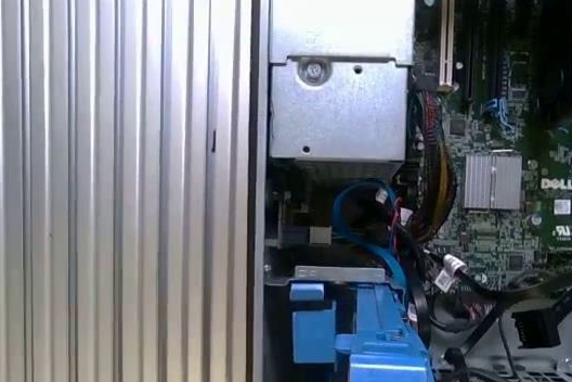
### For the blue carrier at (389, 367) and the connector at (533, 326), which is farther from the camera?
The connector is the more distant one.

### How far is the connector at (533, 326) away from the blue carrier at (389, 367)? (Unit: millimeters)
Looks like 72 millimeters.

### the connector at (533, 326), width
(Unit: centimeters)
Maybe 1.4 centimeters.

